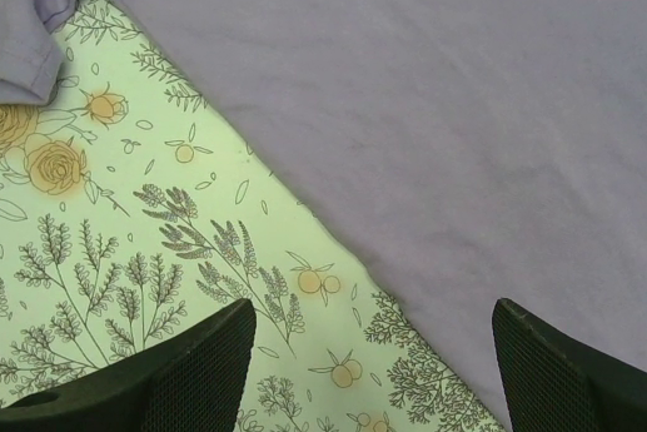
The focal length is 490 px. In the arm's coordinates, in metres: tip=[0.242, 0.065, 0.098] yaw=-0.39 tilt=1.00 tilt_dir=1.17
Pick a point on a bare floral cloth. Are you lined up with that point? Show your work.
Bare floral cloth: at (130, 216)
Going straight down, the gripper lands at: (372, 310)
Gap right in the picture: about -0.118 m
Gap up in the picture: about 0.045 m
Picture right, in the arm's axes = (cos(yaw), sin(yaw)) = (cos(-0.39), sin(-0.39)) = (0.925, -0.380)
Picture up, in the arm's axes = (-sin(yaw), cos(yaw)) = (0.380, 0.925)
Move = gap right * picture right + gap up * picture up = -0.118 * (0.925, -0.380) + 0.045 * (0.380, 0.925) = (-0.092, 0.086) m
Target = tip + move = (0.242, 0.065) + (-0.092, 0.086) = (0.150, 0.151) m
Distance to move = sqrt((-0.092)^2 + 0.086^2) = 0.126 m
Lined up (within 0.02 m)? 0.126 >= 0.02, so no
